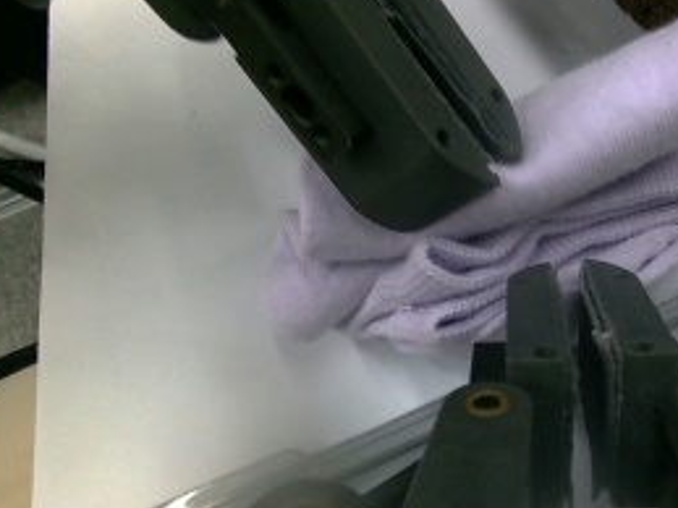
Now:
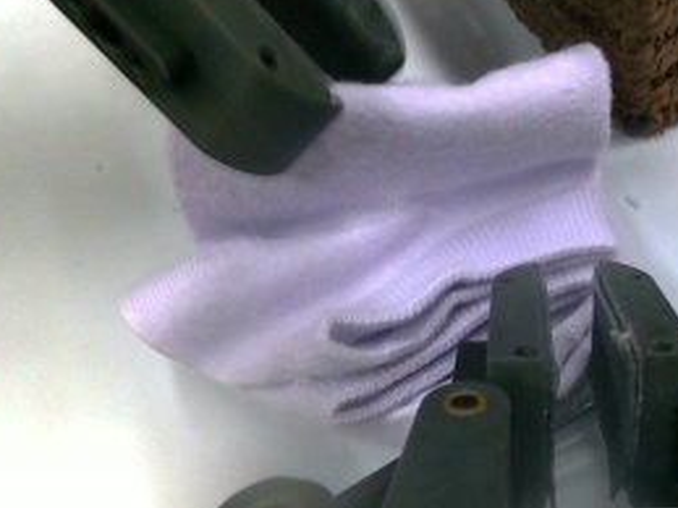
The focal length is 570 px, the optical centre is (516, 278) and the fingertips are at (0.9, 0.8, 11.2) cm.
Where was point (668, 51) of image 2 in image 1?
out of view
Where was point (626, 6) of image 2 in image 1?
out of view
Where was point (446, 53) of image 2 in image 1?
[520, 10]
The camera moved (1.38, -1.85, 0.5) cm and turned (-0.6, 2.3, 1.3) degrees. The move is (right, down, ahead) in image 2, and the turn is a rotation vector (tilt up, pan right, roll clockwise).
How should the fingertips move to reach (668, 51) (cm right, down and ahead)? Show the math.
Match in image 1: out of view, so can't triangulate
Depth ≈ 13.1 cm
Right of the camera = (x - centre x) * depth / focal length = (668 - 516) * 13.1 / 570 = 3.5 cm
Down from the camera = (y - centre y) * depth / focal length = (51 - 278) * 13.1 / 570 = -5.2 cm
Offset = (right, down, depth) - fingertips = (3.5, -5.2, 13.1) - (0.9, 0.8, 11.2) = (2.6, -6.0, 1.9) cm
Between the fingers? no
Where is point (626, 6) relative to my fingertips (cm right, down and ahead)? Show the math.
Match in image 1: out of view, so can't triangulate
Depth ≈ 12.2 cm
Right of the camera = (x - centre x) * depth / focal length = (626 - 516) * 12.2 / 570 = 2.4 cm
Down from the camera = (y - centre y) * depth / focal length = (6 - 278) * 12.2 / 570 = -5.8 cm
Offset = (right, down, depth) - fingertips = (2.4, -5.8, 12.2) - (0.9, 0.8, 11.2) = (1.5, -6.6, 1.0) cm
Between the fingers? no
